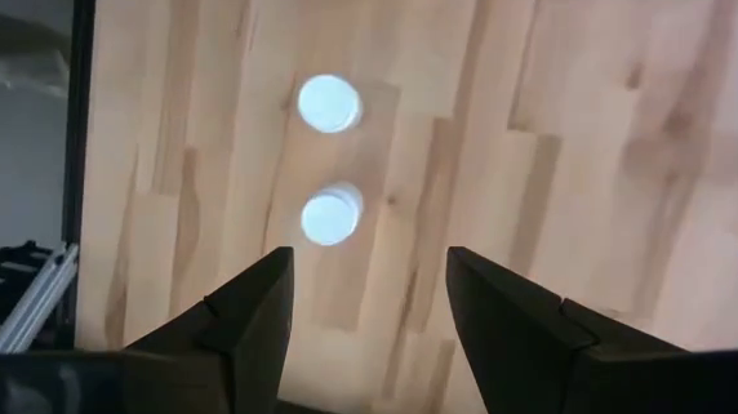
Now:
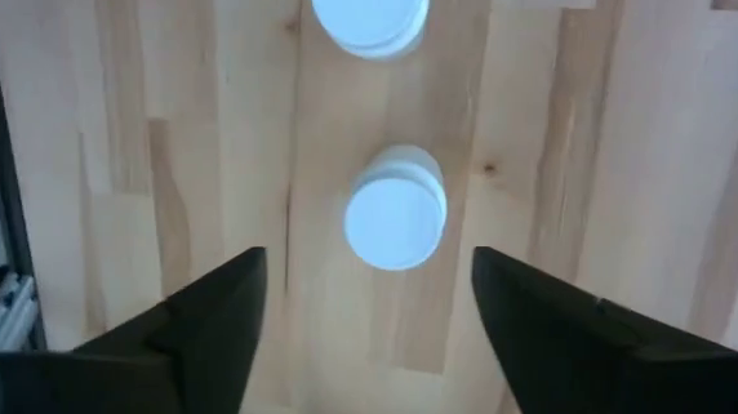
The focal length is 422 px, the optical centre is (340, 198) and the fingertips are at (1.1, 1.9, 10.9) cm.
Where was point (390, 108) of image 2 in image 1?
[337, 160]
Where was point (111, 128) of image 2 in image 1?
[159, 150]
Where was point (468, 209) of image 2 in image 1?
[379, 224]
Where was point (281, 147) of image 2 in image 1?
[269, 174]
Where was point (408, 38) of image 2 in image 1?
[348, 124]
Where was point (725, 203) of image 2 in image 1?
[518, 233]
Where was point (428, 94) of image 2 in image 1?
[360, 154]
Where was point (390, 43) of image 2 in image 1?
[338, 126]
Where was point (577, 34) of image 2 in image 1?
[442, 131]
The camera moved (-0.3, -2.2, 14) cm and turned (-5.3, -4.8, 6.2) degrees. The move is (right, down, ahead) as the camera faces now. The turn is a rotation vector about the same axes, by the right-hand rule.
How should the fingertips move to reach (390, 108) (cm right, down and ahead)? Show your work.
In image 1: (337, 160)
Lens distortion: small
With the camera's turn undone = (337, 160) rotated by (5.3, 4.8, -6.2) degrees = (366, 119)
Disparity in x = 366 - 390 = -24 px
Pixels from centre = 366 - 340 = 26 px
Depth = (focal length × move right - pixels from centre × move ahead) / disparity = (422 × (-0.3) - 26 × 14) / (-24) = (-126.6 - 364) / (-24) = -490.6 / (-24) = 20.4 cm
Right of the camera = (x - centre x) × depth / focal length = (390 - 340) × 20.4 / 422 = 2.4 cm
Down from the camera = (y - centre y) × depth / focal length = (108 - 198) × 20.4 / 422 = -4.4 cm
From the fingertips = (right, down, depth) - fingertips = (2.4, -4.4, 20.4) - (1.1, 1.9, 10.9) = (1.3, -6.3, 9.5) cm
Would closing now pinch that exact spot? no
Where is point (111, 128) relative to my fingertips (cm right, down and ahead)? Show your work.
In image 1: (159, 150)
Lens distortion: small
With the camera's turn undone = (159, 150) rotated by (5.3, 4.8, -6.2) degrees = (191, 130)
Disparity in x = 191 - 111 = 80 px
Pixels from centre = 191 - 340 = -149 px
Depth = (focal length × move right - pixels from centre × move ahead) / disparity = (422 × (-0.3) - (-149) × 14) / 80 = (-126.6 - (-2086)) / 80 = 1959.4 / 80 = 24.5 cm
Right of the camera = (x - centre x) × depth / focal length = (111 - 340) × 24.5 / 422 = -13.3 cm
Down from the camera = (y - centre y) × depth / focal length = (128 - 198) × 24.5 / 422 = -4.1 cm
From the fingertips = (right, down, depth) - fingertips = (-13.3, -4.1, 24.5) - (1.1, 1.9, 10.9) = (-14.4, -6.0, 13.6) cm
Would closing now pinch that exact spot? no
